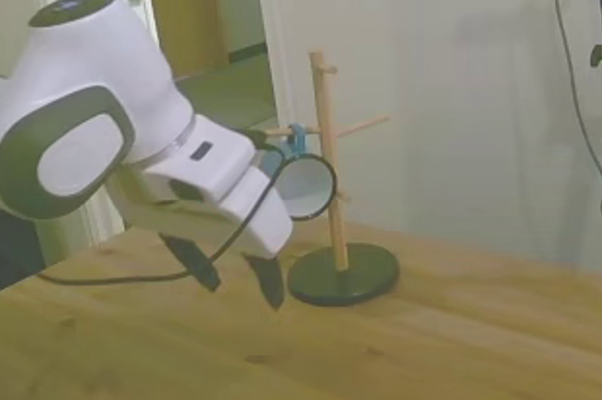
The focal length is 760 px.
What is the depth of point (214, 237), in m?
0.69
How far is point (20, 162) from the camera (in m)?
0.53
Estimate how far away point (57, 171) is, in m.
0.55
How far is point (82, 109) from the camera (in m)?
0.56
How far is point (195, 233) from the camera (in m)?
0.71
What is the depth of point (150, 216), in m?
0.73
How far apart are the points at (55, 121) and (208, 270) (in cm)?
30.3
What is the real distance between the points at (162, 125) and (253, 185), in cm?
9.1
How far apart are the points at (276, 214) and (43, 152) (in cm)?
20.6
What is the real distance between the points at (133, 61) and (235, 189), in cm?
13.5
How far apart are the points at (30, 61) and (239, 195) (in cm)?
19.5
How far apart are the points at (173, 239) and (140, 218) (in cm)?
3.9
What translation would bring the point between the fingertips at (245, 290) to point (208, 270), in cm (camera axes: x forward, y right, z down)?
1.3, -4.0, -1.7
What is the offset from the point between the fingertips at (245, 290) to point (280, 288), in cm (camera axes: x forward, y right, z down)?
-3.3, 3.7, -1.0
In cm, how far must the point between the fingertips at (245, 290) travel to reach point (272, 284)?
5.9
